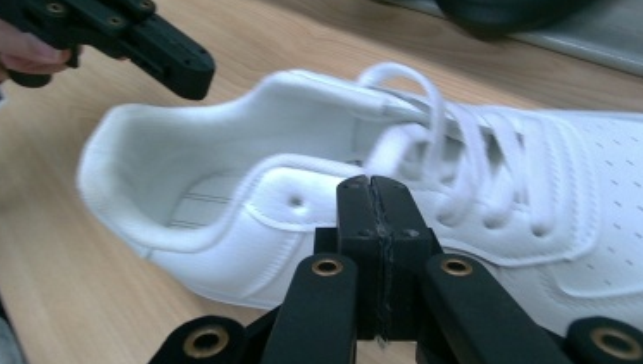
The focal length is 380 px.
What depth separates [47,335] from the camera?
254mm

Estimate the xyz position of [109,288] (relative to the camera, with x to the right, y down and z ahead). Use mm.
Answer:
(-142, 72, 255)

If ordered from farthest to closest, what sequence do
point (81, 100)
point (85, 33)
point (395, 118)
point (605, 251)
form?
point (81, 100)
point (85, 33)
point (395, 118)
point (605, 251)

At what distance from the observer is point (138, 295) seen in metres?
0.245

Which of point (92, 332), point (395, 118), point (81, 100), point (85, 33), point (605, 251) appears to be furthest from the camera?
point (81, 100)

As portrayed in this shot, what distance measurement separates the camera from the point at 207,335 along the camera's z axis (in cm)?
5.8

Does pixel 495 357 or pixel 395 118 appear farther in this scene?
pixel 395 118

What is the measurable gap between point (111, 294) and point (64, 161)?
155 millimetres

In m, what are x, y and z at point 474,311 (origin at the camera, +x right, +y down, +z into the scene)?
(0.025, 0.021, 0.058)

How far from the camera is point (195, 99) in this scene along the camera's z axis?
20.0 cm

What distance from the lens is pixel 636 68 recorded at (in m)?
0.202

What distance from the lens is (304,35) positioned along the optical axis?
31.8cm

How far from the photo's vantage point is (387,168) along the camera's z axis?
0.138m

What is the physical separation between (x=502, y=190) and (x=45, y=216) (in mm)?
341

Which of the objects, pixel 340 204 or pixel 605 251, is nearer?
pixel 340 204

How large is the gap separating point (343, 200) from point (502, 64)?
0.200 m

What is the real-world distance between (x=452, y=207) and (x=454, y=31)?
0.604 feet

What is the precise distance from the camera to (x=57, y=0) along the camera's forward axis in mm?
175

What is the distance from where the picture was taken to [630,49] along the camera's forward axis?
207mm

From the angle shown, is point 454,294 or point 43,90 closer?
point 454,294

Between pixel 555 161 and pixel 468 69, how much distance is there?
0.390 feet

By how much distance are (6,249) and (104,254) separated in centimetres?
10.5

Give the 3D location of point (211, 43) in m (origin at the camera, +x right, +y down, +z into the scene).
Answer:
(-0.102, -0.129, 0.355)
